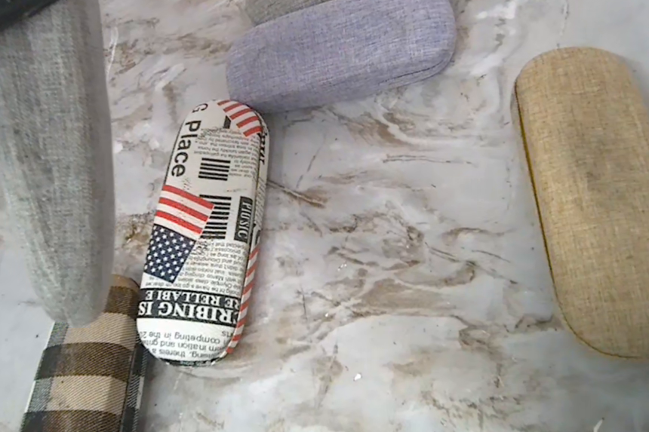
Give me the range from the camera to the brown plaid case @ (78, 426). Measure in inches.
About 10.1 in.

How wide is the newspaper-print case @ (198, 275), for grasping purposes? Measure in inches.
Approximately 2.6 in.

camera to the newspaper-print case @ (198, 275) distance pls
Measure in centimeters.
The camera is 28.7 cm from the newspaper-print case @ (198, 275).

